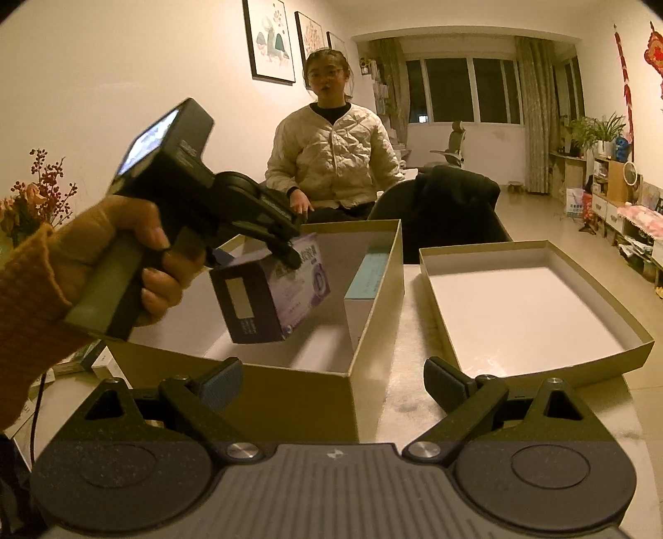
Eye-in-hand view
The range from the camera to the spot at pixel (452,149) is 374.4 cm.
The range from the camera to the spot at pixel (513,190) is 391.4 cm.
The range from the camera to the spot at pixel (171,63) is 86.6 cm.
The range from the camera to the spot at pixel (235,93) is 127.1 cm.
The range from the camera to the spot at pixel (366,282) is 32.8 cm.
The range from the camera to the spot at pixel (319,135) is 107.0 cm.
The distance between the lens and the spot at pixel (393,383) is 29.8 cm.
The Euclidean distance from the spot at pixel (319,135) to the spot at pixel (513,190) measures 402.7 cm.
